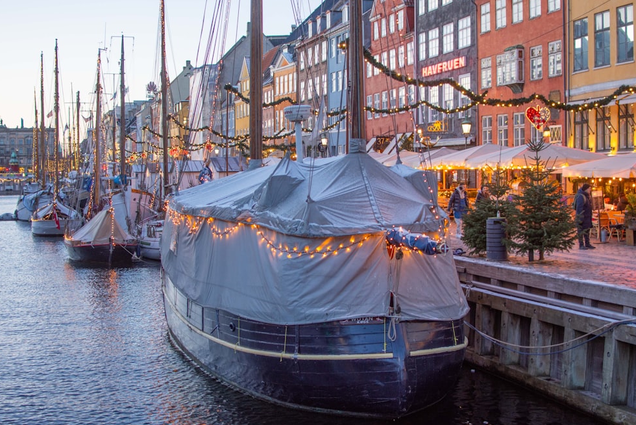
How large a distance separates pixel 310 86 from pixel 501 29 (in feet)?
99.3

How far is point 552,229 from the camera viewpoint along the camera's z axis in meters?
17.6

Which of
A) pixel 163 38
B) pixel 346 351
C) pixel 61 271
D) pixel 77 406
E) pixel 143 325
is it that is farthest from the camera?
pixel 163 38

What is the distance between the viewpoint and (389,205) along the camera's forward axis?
13.8m

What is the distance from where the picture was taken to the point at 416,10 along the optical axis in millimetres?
53833

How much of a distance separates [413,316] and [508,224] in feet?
20.1

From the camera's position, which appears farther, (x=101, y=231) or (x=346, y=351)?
(x=101, y=231)

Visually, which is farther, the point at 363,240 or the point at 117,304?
the point at 117,304

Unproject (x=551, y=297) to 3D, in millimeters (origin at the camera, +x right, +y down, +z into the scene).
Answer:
(4242, 1536, 14931)

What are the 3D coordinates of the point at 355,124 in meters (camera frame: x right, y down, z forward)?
(0.71, -1.65, 15.46)

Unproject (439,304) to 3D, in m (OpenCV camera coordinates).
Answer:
(1.98, 1.49, 13.38)

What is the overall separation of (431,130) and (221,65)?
69.9ft

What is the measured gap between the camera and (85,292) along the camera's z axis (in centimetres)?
2907

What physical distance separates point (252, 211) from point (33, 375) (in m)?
6.68

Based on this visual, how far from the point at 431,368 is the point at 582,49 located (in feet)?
90.1

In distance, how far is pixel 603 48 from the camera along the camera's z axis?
114 feet

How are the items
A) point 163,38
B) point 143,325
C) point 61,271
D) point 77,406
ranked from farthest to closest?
point 163,38 > point 61,271 > point 143,325 > point 77,406

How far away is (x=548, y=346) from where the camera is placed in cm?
1418

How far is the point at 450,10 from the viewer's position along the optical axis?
49.5m

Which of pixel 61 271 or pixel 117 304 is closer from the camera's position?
pixel 117 304

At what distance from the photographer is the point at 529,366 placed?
1481cm

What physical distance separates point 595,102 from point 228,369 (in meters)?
19.5

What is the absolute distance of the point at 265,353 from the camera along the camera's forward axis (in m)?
13.5
